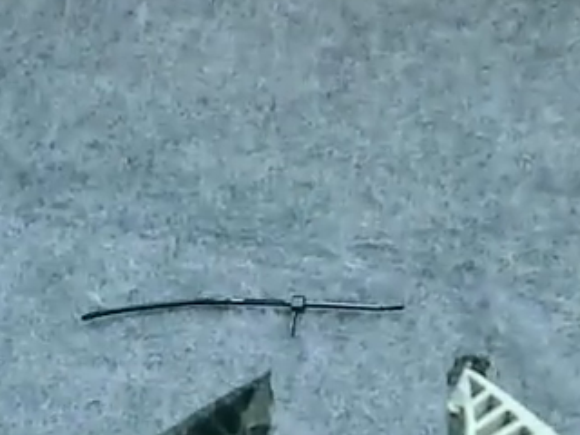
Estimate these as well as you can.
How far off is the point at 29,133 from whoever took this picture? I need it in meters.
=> 0.305m
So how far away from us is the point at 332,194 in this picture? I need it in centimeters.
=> 27.6cm
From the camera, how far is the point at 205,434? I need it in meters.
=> 0.117m
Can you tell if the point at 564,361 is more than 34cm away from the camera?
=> Nope
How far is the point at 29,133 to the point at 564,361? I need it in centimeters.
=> 20.3cm
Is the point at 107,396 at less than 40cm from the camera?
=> Yep
